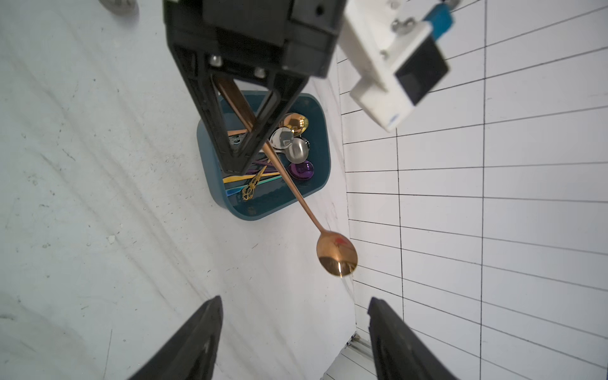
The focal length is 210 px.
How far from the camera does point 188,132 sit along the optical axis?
29.4 centimetres

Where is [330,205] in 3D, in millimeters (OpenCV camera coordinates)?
(89, 37, 548)

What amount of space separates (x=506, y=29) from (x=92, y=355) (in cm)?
77.7

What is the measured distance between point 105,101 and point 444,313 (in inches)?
28.73

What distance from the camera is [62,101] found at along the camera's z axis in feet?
0.68

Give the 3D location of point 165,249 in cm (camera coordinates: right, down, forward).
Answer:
(-16.8, 7.2, 27.7)

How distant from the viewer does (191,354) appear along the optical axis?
0.07 m

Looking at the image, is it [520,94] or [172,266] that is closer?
[172,266]

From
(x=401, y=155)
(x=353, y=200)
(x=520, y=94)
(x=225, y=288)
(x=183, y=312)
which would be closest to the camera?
(x=183, y=312)

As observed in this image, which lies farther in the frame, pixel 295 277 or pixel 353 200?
pixel 353 200

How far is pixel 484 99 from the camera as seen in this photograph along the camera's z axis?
1.408 feet

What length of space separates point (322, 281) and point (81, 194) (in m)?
0.47

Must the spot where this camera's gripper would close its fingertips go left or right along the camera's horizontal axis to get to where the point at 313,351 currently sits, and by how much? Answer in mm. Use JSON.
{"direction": "right", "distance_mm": 44}

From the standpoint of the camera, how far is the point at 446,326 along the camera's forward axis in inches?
20.12

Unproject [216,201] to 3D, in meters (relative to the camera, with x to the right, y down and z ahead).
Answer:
(-0.118, 0.017, 0.317)

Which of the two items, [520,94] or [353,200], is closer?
[520,94]

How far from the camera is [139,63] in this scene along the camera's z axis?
253mm

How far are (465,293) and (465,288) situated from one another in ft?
0.04

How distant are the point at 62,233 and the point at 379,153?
595 millimetres

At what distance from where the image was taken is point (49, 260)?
205 mm

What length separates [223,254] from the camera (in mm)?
335

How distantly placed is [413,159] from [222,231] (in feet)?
1.52

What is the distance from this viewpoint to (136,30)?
0.25 metres

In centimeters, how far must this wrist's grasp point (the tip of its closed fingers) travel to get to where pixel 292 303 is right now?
39.8

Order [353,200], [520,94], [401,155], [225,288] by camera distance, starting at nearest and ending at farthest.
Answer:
[225,288], [520,94], [401,155], [353,200]

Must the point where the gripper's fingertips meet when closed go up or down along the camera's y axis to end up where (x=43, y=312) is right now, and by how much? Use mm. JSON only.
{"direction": "down", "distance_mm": 59}

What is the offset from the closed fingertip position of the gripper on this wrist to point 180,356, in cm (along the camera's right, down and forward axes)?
(-3.4, -0.5, -3.3)
